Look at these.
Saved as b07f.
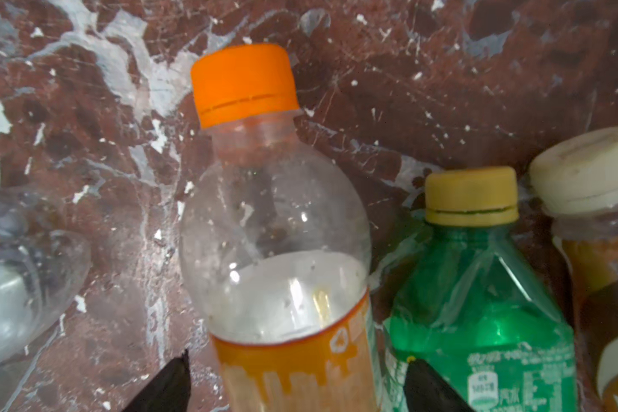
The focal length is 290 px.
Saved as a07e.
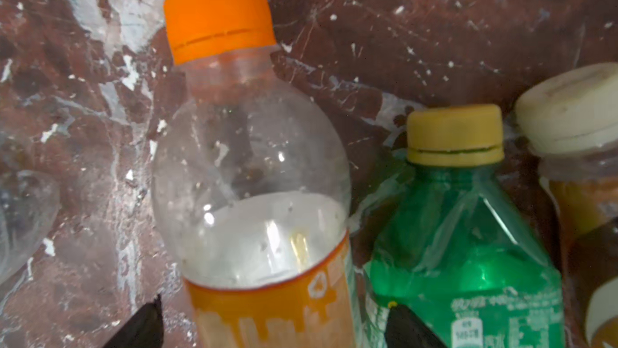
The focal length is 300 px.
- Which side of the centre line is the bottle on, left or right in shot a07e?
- Right
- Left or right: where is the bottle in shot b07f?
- Right
